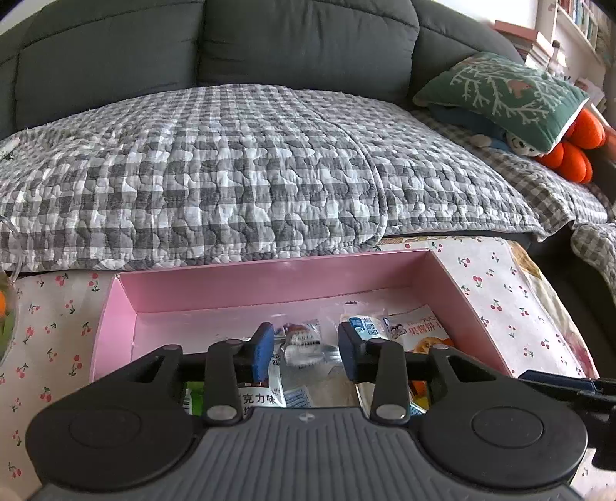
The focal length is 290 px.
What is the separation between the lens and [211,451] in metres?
0.047

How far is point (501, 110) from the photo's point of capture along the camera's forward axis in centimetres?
44.7

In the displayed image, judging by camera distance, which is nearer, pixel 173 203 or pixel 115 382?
pixel 115 382

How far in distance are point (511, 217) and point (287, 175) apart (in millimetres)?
321

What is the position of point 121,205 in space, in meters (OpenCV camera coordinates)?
(-0.162, -0.049, 0.212)

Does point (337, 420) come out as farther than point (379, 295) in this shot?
No

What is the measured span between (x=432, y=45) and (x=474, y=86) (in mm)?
272

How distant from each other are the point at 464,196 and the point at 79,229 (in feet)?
1.374

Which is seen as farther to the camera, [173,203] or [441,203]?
[441,203]

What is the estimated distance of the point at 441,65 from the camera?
62.7 centimetres

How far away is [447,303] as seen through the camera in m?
0.206

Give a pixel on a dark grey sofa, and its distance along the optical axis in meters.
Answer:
(300, 46), 0.528 meters

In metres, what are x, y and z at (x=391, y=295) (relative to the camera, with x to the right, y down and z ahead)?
(0.074, 0.029, 0.236)

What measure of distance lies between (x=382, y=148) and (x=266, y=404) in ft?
1.018

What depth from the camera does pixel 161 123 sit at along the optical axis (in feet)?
1.009

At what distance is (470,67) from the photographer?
1.748 feet

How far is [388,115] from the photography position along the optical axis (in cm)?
52.5

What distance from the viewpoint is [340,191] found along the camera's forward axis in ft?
0.864
